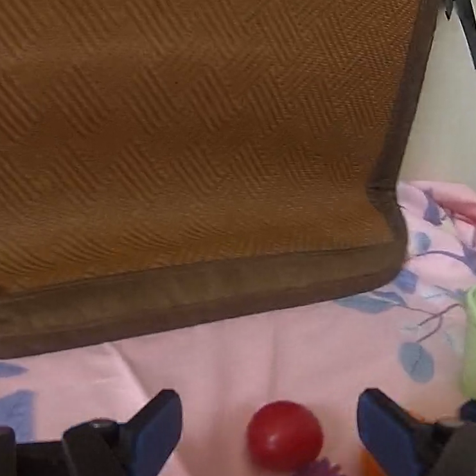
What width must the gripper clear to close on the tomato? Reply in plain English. From the image, the width of the tomato is estimated at 3.0 centimetres.
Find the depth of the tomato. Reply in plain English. The image puts the tomato at a depth of 17.1 centimetres.
